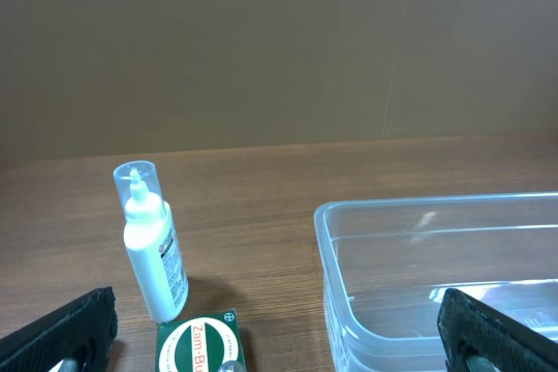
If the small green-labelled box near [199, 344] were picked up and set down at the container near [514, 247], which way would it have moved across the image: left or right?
right
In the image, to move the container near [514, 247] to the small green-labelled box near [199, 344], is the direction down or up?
down
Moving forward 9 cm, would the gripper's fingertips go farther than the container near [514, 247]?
Nope
